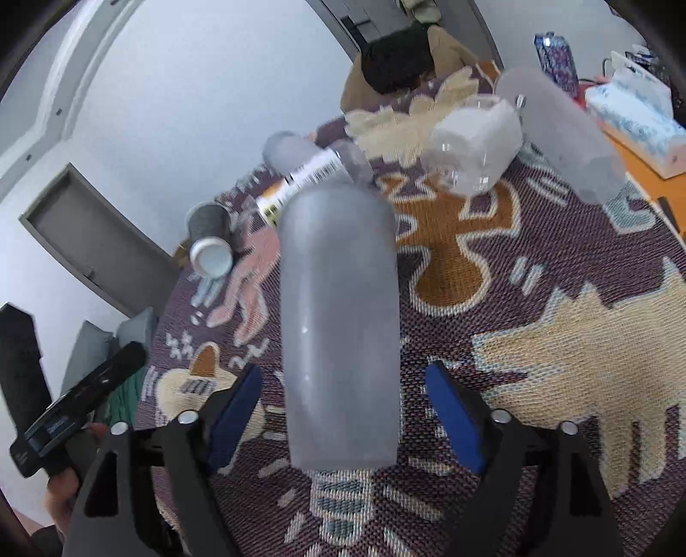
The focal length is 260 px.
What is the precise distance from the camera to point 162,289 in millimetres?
2309

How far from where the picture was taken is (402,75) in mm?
639

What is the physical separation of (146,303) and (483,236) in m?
2.820

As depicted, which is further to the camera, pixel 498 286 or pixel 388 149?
pixel 388 149

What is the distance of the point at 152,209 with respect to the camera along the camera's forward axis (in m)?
2.005

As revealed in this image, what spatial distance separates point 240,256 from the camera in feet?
1.222

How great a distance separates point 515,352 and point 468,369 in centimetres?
2.9

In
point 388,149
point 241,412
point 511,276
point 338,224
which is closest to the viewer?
point 241,412

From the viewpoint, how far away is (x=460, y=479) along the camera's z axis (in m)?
0.099

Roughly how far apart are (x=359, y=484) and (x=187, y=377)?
0.827 feet

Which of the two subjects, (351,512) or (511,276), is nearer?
(351,512)

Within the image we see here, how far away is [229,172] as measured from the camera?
69.43 inches

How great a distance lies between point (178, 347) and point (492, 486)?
0.400m

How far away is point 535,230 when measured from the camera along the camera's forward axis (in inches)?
5.91

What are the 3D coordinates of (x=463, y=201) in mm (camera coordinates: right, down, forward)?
(105, -81, 202)

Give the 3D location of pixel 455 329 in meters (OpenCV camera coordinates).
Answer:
(0.069, 0.022, 0.150)

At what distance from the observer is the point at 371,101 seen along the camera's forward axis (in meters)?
0.781

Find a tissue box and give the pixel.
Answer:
[634, 115]
